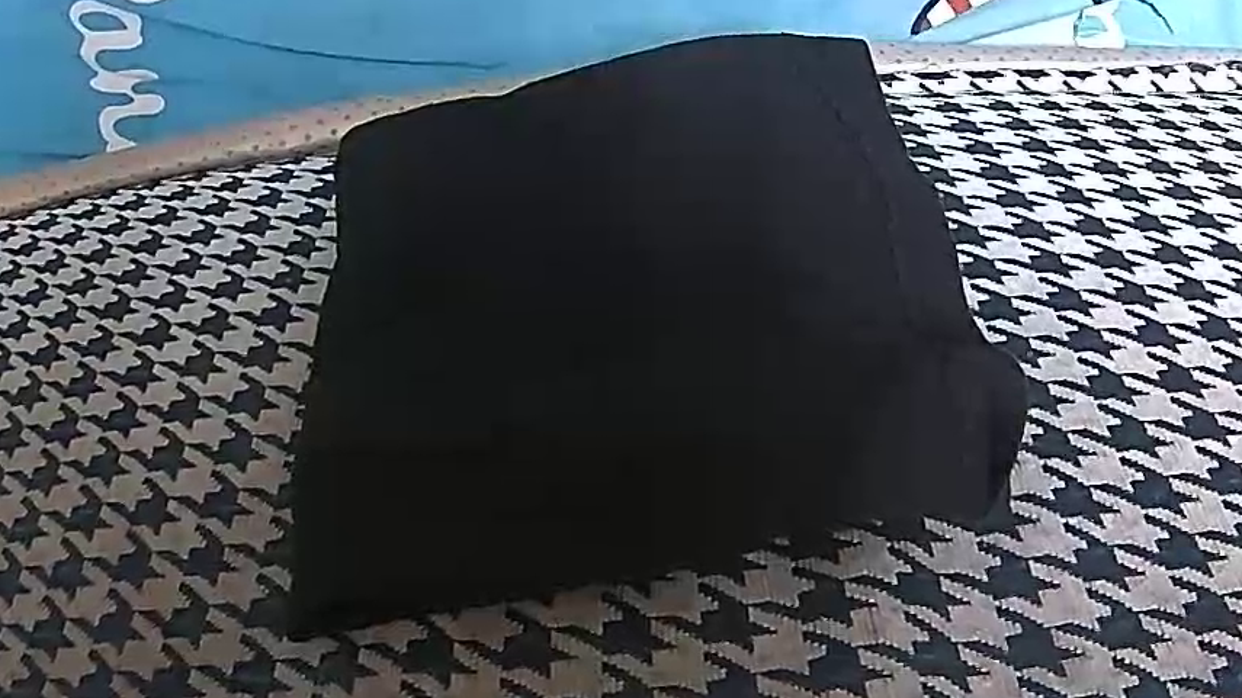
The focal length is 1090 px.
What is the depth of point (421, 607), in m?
0.271
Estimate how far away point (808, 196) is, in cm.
31.8
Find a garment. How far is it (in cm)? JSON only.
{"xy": [642, 317], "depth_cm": 29.6}
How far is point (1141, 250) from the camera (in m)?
0.372
